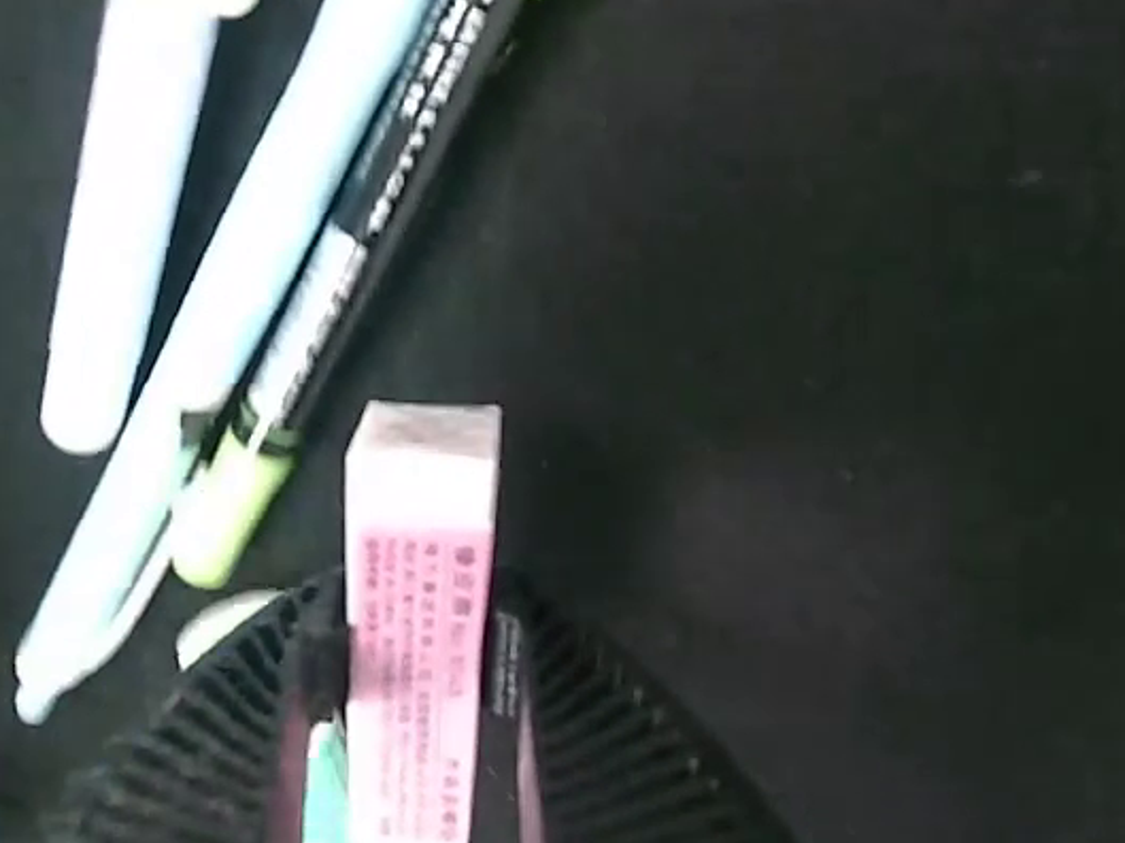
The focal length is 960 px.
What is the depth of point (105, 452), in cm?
15.1
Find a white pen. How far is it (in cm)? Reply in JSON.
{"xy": [130, 211], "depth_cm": 12.8}
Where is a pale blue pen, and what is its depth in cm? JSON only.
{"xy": [215, 379], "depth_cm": 13.9}
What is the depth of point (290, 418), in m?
0.140
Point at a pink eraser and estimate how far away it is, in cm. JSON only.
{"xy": [415, 678], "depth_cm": 12.8}
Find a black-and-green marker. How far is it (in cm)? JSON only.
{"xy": [366, 230], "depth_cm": 12.9}
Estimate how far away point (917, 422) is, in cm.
14.1
